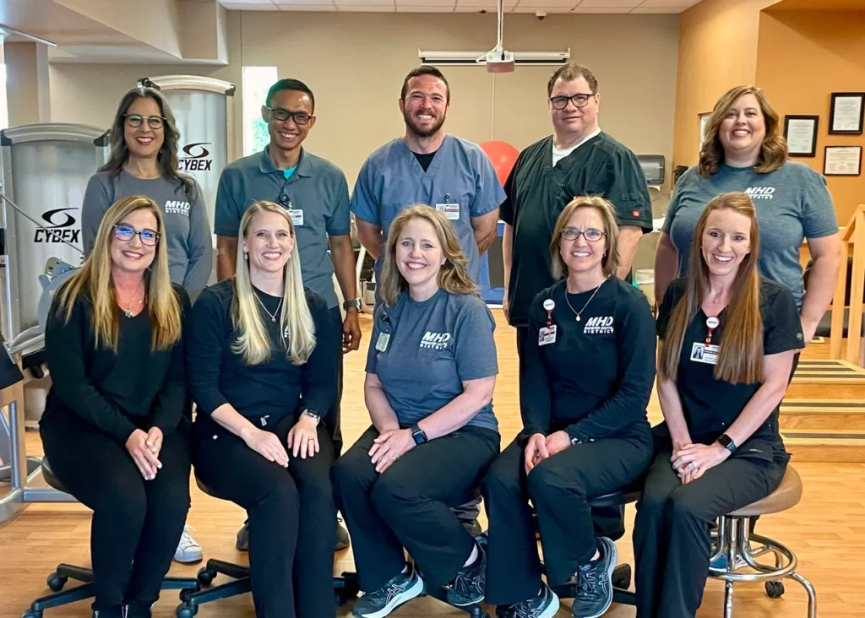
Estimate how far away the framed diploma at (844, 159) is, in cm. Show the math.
Opposite edges: (823, 161), (861, 161)
True span ~ 32.2 cm
Span in the image = 861 - 823 = 38 px
Focal length ~ 780 px
Distance = focal length * true span / span in the image = 780 * 32.2 / 38 = 660.9 cm
